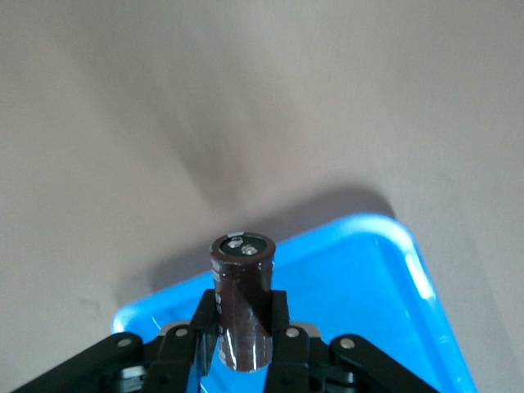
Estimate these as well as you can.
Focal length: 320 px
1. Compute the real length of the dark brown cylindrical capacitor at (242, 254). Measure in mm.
64 millimetres
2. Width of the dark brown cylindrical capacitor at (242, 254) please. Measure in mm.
24 millimetres
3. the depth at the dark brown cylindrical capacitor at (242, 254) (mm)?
135 millimetres
